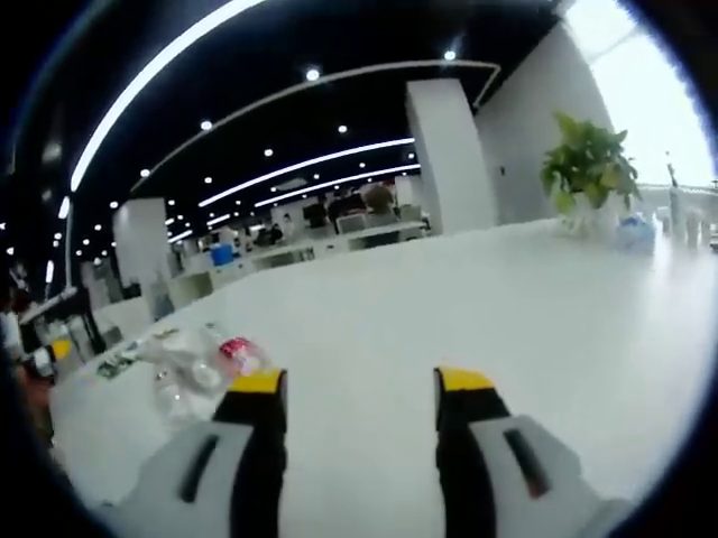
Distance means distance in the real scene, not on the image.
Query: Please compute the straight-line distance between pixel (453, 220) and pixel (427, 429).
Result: 2.619 meters
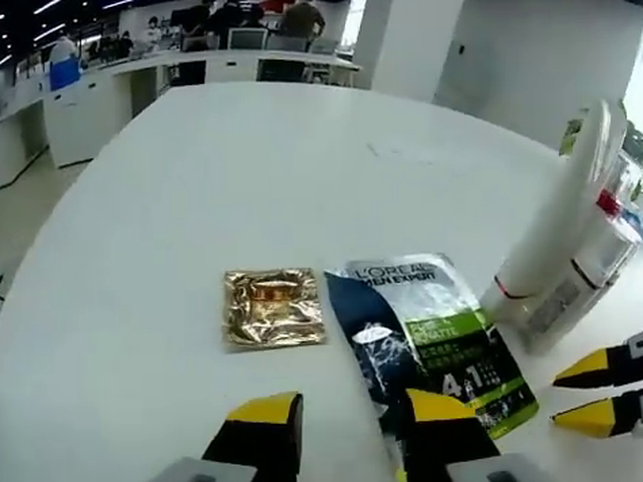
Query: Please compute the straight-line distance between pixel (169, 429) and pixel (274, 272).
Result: 0.128 meters
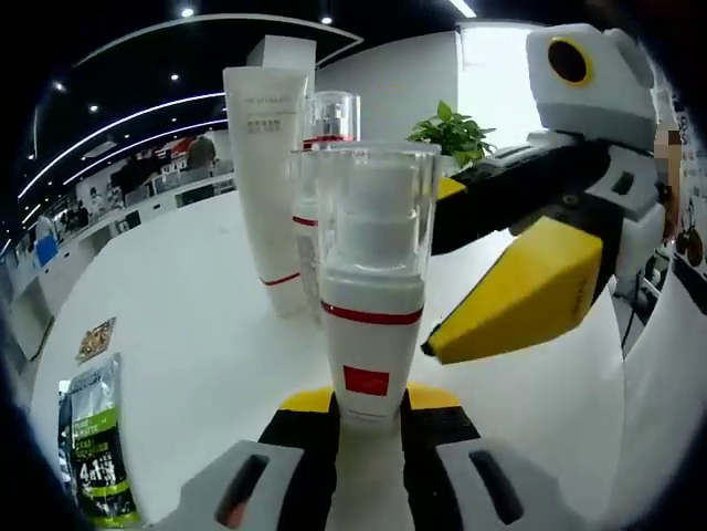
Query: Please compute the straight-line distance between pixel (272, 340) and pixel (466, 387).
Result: 0.133 meters
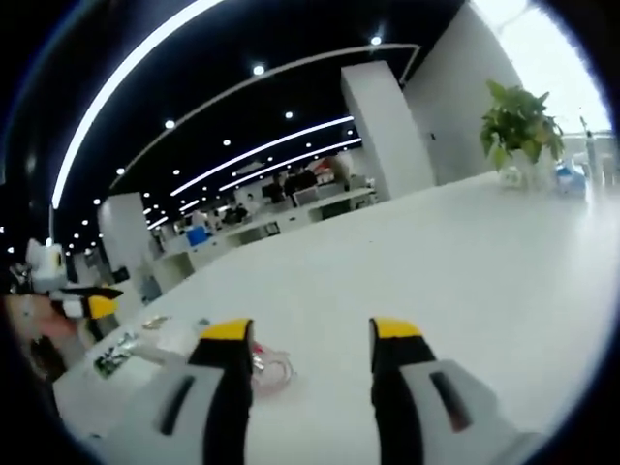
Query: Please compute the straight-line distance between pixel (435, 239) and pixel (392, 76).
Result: 2.695 meters
